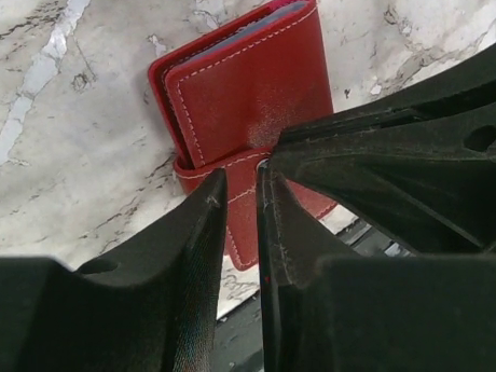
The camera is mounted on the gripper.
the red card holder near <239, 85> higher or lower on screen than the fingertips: Higher.
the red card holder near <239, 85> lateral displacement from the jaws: Left 0.2 centimetres.
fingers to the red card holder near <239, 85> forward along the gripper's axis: 3.9 centimetres.
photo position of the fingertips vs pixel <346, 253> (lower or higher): Higher.
